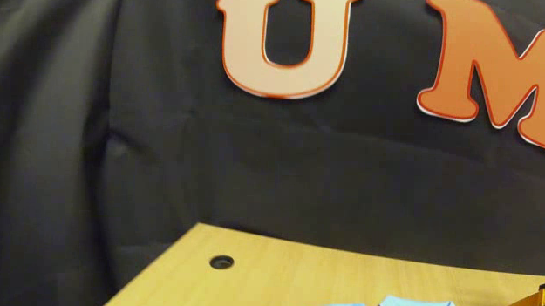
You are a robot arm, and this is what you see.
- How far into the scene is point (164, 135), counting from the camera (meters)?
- 0.66 meters
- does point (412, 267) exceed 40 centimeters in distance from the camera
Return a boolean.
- True
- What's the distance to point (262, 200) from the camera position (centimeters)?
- 64 centimeters
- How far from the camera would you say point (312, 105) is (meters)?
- 0.54 meters
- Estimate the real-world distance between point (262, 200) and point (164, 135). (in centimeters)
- 30 centimeters
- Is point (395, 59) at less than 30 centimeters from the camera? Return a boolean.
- False
